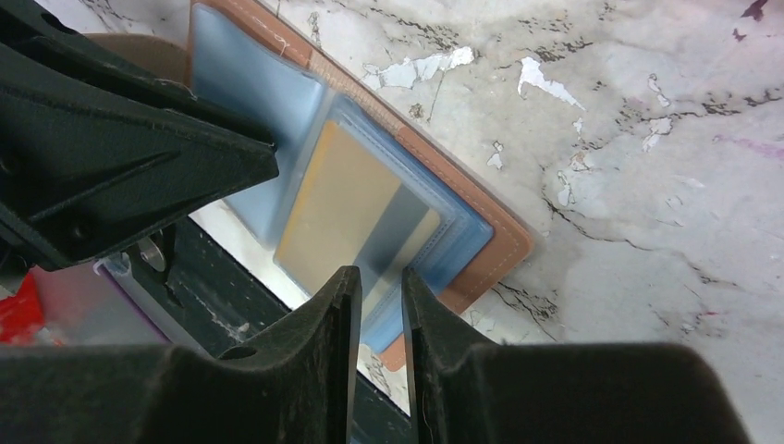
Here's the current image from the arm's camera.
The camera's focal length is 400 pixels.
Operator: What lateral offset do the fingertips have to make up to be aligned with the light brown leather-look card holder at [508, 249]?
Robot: 43mm right
